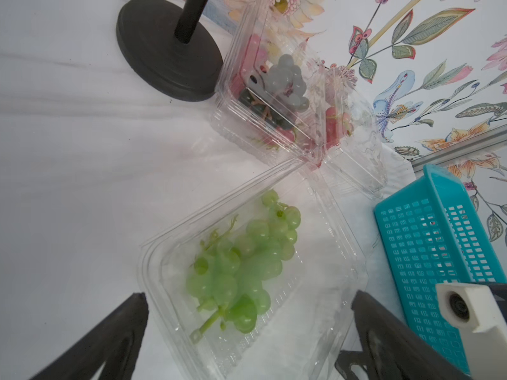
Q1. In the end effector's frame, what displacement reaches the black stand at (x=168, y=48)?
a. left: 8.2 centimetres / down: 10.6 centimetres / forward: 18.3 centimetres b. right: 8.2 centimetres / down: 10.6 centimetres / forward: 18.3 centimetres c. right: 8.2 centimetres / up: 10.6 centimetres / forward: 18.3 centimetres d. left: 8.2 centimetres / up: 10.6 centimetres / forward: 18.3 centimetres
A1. d

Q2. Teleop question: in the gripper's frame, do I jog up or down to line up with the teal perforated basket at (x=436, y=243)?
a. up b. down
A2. b

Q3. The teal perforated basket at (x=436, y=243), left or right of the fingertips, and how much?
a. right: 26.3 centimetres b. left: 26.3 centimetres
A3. a

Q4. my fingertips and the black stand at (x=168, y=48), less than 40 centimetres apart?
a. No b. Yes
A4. b

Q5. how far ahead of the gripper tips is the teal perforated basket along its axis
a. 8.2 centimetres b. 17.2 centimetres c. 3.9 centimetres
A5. b

